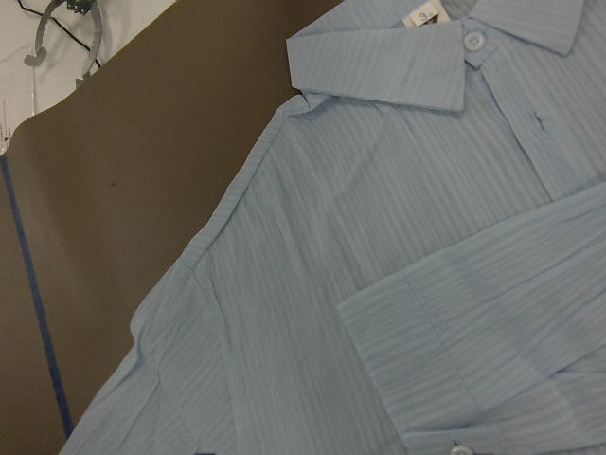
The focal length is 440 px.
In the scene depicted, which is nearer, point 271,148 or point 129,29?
point 271,148

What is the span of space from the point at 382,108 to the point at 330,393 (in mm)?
191

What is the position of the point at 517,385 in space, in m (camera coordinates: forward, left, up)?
(0.238, -0.116, -0.087)

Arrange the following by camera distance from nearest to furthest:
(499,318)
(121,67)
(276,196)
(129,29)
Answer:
(499,318), (276,196), (121,67), (129,29)

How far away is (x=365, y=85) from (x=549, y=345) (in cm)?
19.5

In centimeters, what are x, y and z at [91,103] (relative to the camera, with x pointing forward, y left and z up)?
(41.5, 20.2, 11.6)

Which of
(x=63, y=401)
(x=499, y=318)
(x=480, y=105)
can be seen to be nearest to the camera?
(x=499, y=318)

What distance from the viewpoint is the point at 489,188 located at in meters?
0.262

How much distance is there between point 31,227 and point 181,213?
179 mm

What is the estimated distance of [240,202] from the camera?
33.2 cm

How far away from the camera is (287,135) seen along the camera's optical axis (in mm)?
324

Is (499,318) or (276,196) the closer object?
(499,318)

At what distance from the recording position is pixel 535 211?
24.9cm

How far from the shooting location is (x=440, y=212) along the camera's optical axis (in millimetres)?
271

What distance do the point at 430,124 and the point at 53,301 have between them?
355mm

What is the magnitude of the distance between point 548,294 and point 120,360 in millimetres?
314

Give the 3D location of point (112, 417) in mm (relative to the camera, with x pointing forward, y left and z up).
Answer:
(349, 153, -153)

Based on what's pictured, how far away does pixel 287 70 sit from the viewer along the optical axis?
333 mm

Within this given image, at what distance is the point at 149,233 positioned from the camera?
0.363 meters

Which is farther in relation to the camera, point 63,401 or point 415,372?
point 63,401

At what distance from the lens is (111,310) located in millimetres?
367

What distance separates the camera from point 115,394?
0.352 metres

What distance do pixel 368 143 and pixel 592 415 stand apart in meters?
0.199
